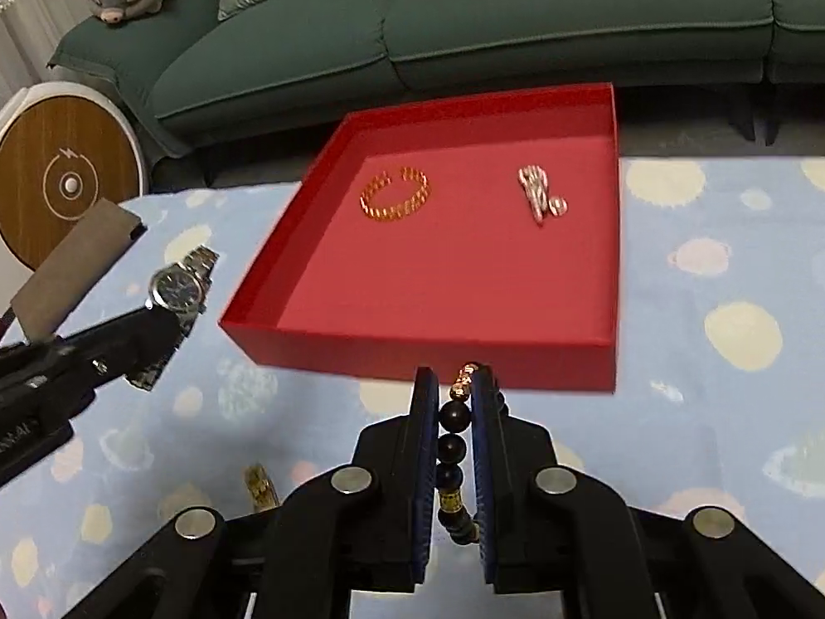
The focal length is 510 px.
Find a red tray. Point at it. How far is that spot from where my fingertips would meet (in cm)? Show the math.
Where the fingertips would meet: pixel (457, 388), depth ≈ 12.9 cm
Red tray: pixel (463, 280), depth ≈ 33.9 cm
Forward = object depth − fingertip depth = 33.9 − 12.9 = 21.0 cm
Right of the fingertips ≈ 0.6 cm
Down from the fingertips ≈ -1.5 cm
Straight-line distance = √(forward² + right² + down²) = √(21.0² + 0.6² + (-1.5)²) = 21.1 cm
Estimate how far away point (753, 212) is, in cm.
30.7
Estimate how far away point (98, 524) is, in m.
0.260
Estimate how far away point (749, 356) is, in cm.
24.0
